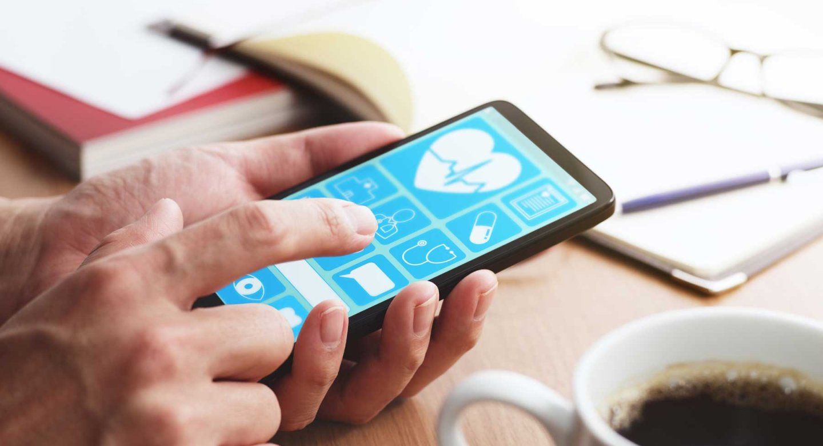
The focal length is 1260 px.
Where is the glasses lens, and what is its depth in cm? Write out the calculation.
Pixel: (670, 50)
Edges: (604, 36), (727, 59)
Size in the image = √((727 - 604)² + (59 - 36)²) = 125 px
True size ≈ 5.0 cm
Depth = focal length · true size / size in the image = 1260 · 5.0 / 125 = 50.4 cm
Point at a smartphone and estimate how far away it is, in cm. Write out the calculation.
Pixel: (437, 216)
Edges: (196, 305), (579, 160)
Size in the image = √((579 - 196)² + (305 - 160)²) = 410 px
True size ≈ 11.9 cm
Depth = focal length · true size / size in the image = 1260 · 11.9 / 410 = 36.6 cm
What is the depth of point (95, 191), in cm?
40.2
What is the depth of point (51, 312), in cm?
30.3
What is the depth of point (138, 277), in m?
0.297
